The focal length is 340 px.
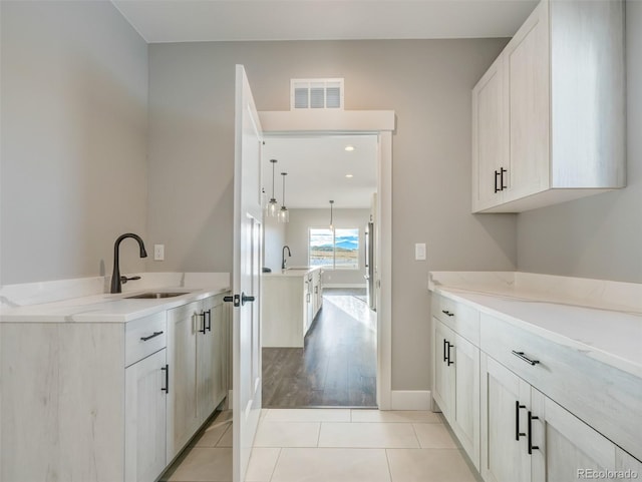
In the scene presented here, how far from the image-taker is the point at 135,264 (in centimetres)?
243

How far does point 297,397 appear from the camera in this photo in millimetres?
2732

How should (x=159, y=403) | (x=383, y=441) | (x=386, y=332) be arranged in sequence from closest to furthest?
(x=159, y=403), (x=383, y=441), (x=386, y=332)

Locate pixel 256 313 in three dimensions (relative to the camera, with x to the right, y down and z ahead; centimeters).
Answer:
(-44, 49, 232)

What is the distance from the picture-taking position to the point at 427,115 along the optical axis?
2531 millimetres

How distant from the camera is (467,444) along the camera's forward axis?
174 cm

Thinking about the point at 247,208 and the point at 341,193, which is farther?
the point at 341,193

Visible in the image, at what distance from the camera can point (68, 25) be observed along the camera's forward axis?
182 centimetres

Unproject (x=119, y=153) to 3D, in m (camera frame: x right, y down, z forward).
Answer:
(-1.32, -0.57, 2.25)

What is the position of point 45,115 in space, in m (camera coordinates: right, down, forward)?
(-1.34, -0.61, 1.66)

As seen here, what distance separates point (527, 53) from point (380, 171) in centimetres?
108

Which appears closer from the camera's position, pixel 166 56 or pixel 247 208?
pixel 247 208

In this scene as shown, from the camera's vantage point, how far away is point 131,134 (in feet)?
7.81

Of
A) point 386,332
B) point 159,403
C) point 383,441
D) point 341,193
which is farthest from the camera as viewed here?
point 341,193

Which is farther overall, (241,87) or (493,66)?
(493,66)

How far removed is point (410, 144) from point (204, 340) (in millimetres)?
1980

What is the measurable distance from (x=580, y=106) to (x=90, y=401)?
247 centimetres

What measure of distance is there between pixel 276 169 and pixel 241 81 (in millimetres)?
4428

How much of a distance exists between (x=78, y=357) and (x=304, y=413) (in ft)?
5.23

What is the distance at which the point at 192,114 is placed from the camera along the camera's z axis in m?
2.58

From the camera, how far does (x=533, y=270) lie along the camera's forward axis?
230 centimetres

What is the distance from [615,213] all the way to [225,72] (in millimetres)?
2604

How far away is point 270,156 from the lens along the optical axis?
5.23 meters
